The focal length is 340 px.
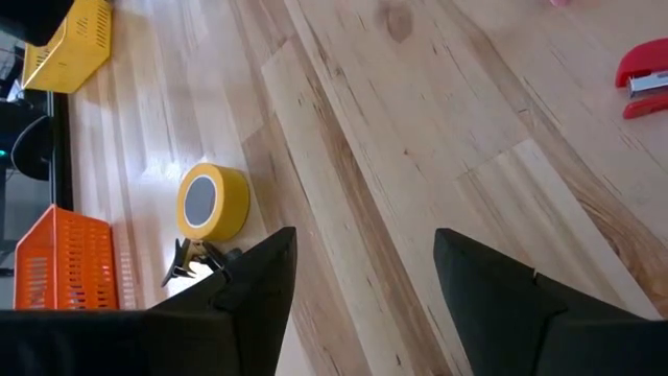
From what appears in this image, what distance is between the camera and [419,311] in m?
0.181

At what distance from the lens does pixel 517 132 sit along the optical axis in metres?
0.168

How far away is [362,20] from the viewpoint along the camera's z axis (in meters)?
0.232

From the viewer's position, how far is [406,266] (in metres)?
0.189

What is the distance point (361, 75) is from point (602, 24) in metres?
0.128

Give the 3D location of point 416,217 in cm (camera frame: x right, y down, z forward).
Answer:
(4.5, 1.5, 19.0)

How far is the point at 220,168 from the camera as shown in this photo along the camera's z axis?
26.1 centimetres

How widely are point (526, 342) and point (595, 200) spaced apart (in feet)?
0.378

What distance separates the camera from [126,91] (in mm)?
424

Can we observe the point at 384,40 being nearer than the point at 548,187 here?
No

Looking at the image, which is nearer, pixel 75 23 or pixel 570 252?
pixel 570 252

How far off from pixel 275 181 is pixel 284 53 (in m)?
0.104

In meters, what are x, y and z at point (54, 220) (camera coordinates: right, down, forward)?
(-0.287, 0.030, 0.340)

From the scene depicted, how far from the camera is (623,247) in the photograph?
0.453 feet

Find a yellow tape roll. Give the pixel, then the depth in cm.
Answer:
[212,201], 25.6 cm

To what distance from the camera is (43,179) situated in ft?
1.677

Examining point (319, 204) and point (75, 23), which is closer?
point (319, 204)

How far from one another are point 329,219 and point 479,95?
0.115 meters
